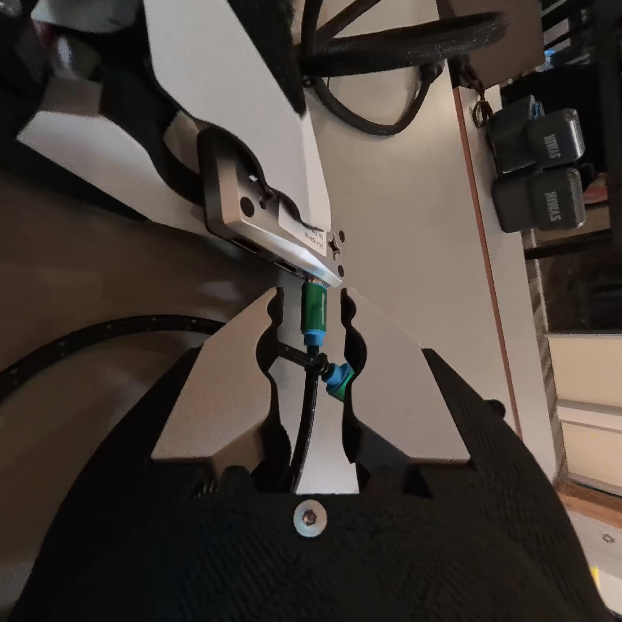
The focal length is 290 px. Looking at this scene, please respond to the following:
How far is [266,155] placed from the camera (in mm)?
96

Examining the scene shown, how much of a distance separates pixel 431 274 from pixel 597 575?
4.570 metres

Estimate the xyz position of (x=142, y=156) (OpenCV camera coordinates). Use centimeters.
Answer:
(-5.2, -4.8, 9.2)

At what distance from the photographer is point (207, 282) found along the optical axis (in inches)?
5.60

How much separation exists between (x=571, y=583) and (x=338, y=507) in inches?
1.48

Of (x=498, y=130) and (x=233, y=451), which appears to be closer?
(x=233, y=451)

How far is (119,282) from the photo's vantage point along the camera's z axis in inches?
4.70

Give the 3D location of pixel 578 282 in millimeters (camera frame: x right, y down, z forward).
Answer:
(2900, -311, 3150)

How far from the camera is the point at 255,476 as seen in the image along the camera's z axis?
0.473 feet

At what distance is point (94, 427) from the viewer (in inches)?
4.41

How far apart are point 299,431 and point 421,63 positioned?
0.540 feet

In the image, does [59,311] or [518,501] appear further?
[59,311]

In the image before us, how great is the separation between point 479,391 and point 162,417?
376 mm

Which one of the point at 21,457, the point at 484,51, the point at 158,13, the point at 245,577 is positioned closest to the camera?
the point at 245,577

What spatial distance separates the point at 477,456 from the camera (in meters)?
0.063

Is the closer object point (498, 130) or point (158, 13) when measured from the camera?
point (158, 13)

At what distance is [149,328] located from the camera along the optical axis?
12.3cm

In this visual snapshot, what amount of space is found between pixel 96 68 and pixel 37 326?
0.085 metres

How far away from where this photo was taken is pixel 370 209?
0.227 meters

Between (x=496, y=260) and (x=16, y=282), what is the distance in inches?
18.71

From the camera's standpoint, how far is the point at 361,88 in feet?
0.736

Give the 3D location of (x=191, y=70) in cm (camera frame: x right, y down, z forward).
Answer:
(-2.9, -5.9, 7.3)

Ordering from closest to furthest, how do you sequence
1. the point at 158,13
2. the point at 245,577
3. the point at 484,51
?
the point at 245,577 → the point at 158,13 → the point at 484,51
